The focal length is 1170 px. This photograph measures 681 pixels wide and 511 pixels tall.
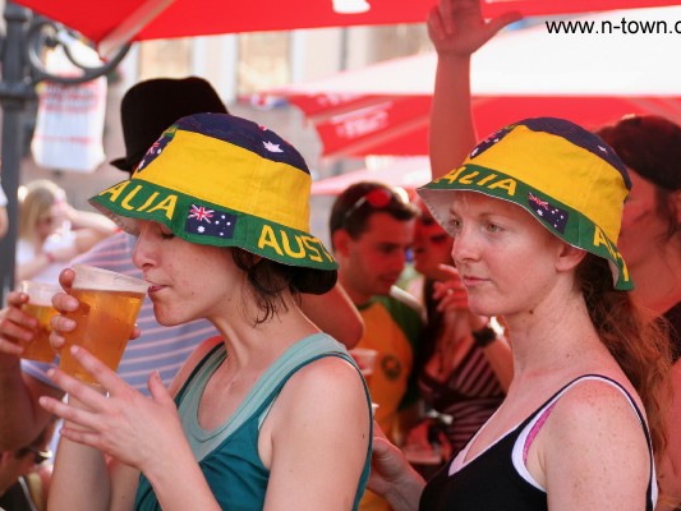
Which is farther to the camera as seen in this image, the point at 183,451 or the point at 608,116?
the point at 608,116

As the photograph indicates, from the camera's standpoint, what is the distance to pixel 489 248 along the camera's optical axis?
2.23 metres

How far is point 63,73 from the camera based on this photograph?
1201 centimetres

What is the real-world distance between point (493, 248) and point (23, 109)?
3.33 m

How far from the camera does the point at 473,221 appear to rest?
2.27 metres

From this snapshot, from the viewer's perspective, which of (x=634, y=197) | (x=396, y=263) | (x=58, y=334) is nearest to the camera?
(x=58, y=334)

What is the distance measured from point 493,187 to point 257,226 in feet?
1.46

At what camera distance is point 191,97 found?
3387 millimetres

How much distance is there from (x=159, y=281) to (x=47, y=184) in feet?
21.6

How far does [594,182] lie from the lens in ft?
7.21

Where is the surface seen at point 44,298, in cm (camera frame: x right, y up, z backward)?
(-74, -11, -290)

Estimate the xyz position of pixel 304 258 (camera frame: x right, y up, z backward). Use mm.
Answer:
(-67, -6, -2183)

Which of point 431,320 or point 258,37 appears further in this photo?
point 258,37

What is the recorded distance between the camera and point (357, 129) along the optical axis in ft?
25.0

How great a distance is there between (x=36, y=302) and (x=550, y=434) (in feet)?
4.68

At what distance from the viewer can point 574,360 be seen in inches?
86.1

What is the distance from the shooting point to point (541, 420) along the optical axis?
6.80ft

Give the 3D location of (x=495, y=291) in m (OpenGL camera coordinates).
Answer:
(0.29, -0.07, -2.22)

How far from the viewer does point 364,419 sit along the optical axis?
2.12 m

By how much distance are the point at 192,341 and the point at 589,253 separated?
141 cm

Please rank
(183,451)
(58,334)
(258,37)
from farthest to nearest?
(258,37), (58,334), (183,451)

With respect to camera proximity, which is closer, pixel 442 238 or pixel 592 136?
pixel 592 136

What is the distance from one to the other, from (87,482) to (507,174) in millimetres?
1086
